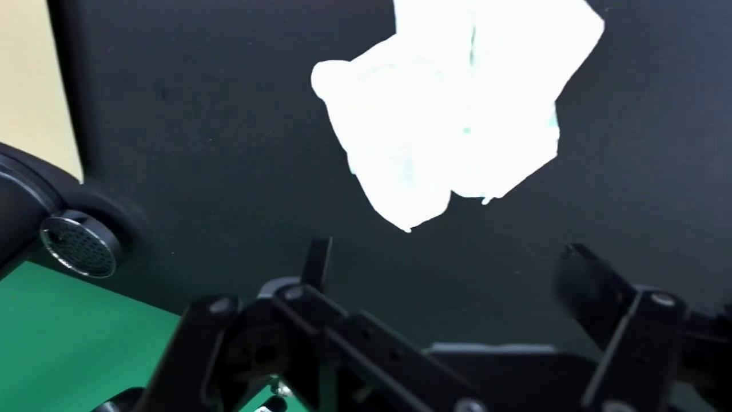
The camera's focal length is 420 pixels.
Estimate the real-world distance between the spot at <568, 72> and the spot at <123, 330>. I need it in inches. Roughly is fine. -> 29 in
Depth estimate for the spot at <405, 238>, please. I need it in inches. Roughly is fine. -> 16 in
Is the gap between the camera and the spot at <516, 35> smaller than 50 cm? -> yes
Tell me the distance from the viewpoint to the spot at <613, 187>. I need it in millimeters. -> 331 mm
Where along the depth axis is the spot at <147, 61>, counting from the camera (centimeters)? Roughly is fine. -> 35 cm
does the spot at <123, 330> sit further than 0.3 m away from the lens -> yes
